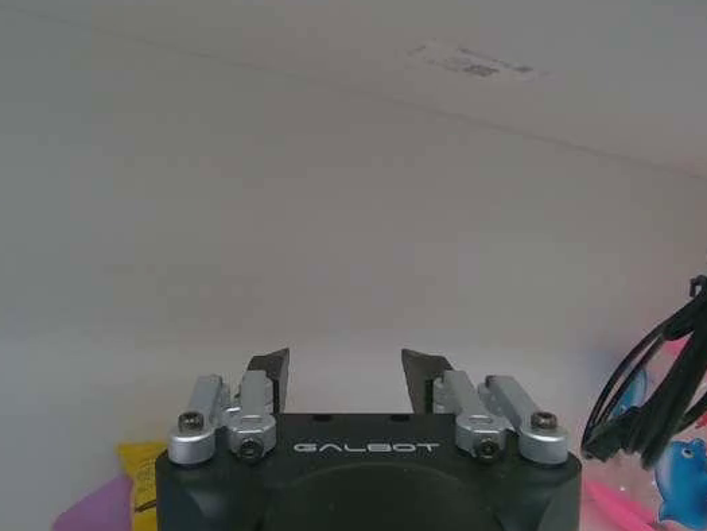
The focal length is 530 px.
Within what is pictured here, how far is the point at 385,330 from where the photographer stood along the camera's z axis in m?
0.46

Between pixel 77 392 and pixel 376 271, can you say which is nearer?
pixel 77 392

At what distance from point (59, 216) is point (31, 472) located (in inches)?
7.07

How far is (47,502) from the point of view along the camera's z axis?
1.187 feet

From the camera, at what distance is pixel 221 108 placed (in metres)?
0.38

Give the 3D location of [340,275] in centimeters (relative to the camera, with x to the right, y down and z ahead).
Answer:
(-1.1, 0.8, 43.7)

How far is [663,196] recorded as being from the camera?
0.56 metres

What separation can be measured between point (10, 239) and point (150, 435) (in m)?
0.17

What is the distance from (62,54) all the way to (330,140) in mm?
197

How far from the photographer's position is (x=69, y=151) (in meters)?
0.34

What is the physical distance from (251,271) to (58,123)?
0.554 feet

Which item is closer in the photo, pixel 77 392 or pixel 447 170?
pixel 77 392

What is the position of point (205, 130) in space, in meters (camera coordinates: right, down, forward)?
(-0.108, -0.098, 0.375)

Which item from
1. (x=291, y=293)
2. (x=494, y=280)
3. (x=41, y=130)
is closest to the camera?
(x=41, y=130)

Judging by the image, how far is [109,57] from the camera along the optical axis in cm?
34.3

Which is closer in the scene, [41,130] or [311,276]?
[41,130]

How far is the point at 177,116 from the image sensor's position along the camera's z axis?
366 mm

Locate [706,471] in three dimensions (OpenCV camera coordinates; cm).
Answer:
(29.2, 17.0, 45.9)

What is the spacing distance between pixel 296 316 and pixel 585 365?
0.31m

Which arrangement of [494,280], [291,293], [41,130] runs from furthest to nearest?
1. [494,280]
2. [291,293]
3. [41,130]

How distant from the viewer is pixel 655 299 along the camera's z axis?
587mm

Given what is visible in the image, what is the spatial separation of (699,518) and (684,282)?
246 millimetres

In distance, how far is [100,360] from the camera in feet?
1.22
